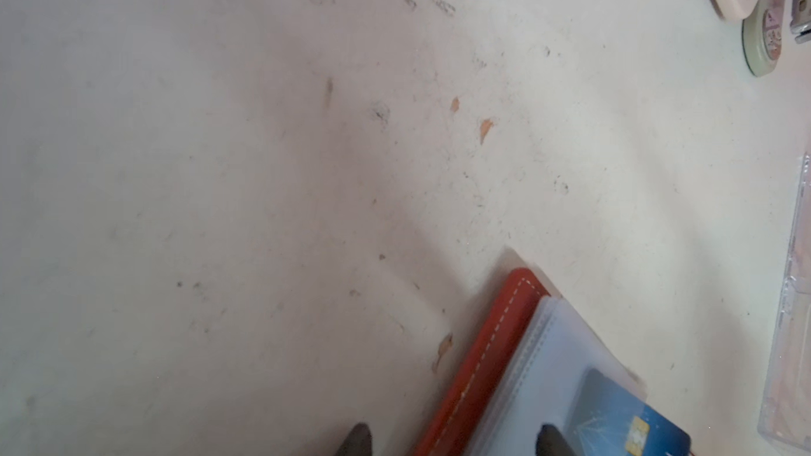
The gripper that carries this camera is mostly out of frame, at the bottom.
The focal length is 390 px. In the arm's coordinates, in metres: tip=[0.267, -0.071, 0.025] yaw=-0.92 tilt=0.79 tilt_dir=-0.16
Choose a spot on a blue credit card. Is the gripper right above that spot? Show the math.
Blue credit card: at (635, 453)
Spot straight below the gripper: (423, 429)
Offset right in the picture ~ 0.070 m
Offset up in the picture ~ -0.018 m
Picture right, in the arm's axes = (cos(yaw), sin(yaw)) = (cos(-0.92), sin(-0.92)) = (0.606, -0.796)
Picture up, in the arm's axes = (-sin(yaw), cos(yaw)) = (0.796, 0.606)
Move = offset right * picture right + offset up * picture up = 0.070 * (0.606, -0.796) + (-0.018) * (0.796, 0.606) = (0.028, -0.067) m
Target = tip + move = (0.267, -0.071) + (0.028, -0.067) = (0.295, -0.138) m
Distance to move = sqrt(0.028**2 + (-0.067)**2) = 0.073 m
Lined up (within 0.02 m)? 0.073 >= 0.02, so no
